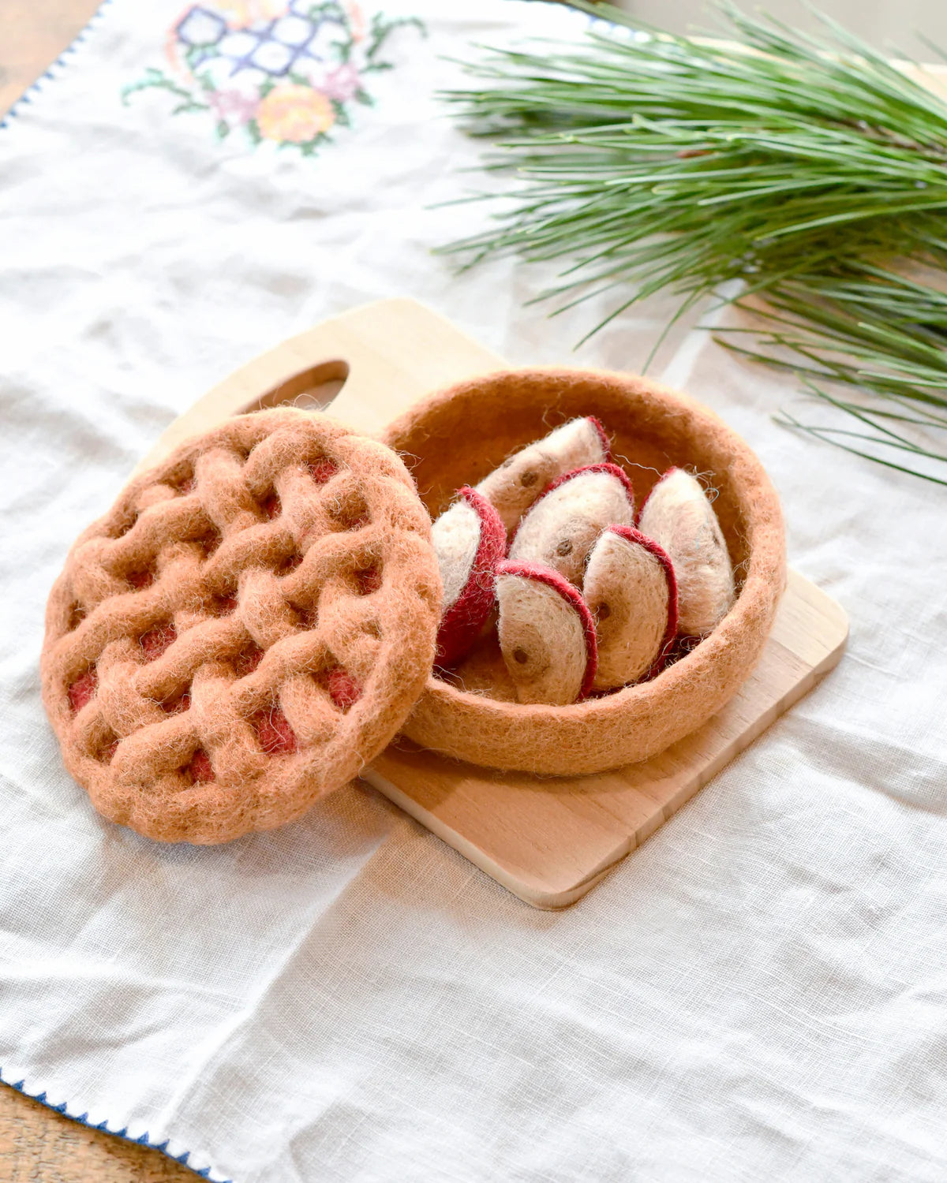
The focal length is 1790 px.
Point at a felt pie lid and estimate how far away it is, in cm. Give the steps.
Position in the image: (241, 628)
Edge pixels: (106, 816), (376, 440)
Span in the image = sqrt((376 - 106)^2 + (816 - 440)^2) = 463 px
Actual span ≈ 13.9 cm
Depth = focal length * actual span / span in the image = 1790 * 13.9 / 463 = 53.7 cm
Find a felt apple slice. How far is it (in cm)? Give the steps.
Position in the image: (466, 570)
Edge pixels: (454, 662), (473, 490)
Span in the image = sqrt((473 - 454)^2 + (662 - 490)^2) = 173 px
Actual span ≈ 5.4 cm
Depth = focal length * actual span / span in the image = 1790 * 5.4 / 173 = 55.9 cm
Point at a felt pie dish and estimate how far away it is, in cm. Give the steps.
Position in the image: (645, 453)
Edge pixels: (585, 371), (603, 769)
Span in the image = sqrt((603 - 585)^2 + (769 - 371)^2) = 398 px
Actual span ≈ 12.8 cm
Depth = focal length * actual span / span in the image = 1790 * 12.8 / 398 = 57.6 cm
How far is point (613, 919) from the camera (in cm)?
54.9
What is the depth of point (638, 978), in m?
0.538
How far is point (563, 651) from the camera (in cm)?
54.3
